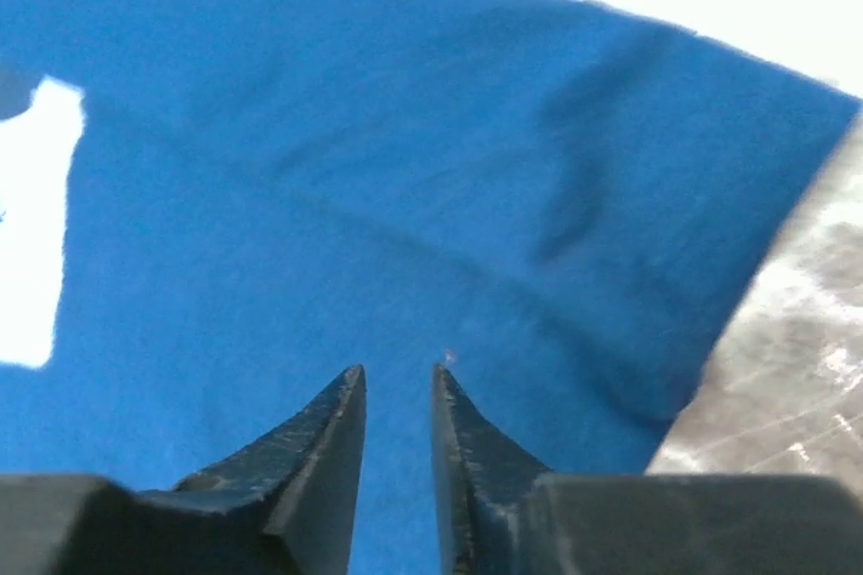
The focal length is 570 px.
Report fingertip-to-cloth at pixel (x=394, y=170) range.
a. 33 mm b. 49 mm c. 72 mm d. 22 mm
c.

